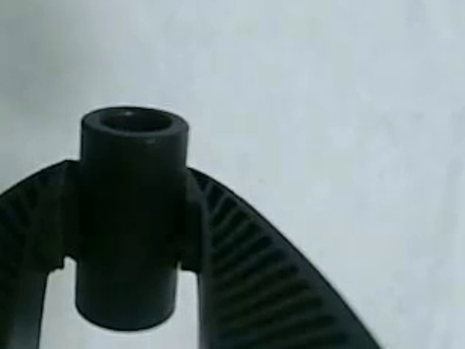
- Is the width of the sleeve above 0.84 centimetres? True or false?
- True.
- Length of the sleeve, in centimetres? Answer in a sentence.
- In the real world, the longest dimension of the sleeve is about 4.2 centimetres.
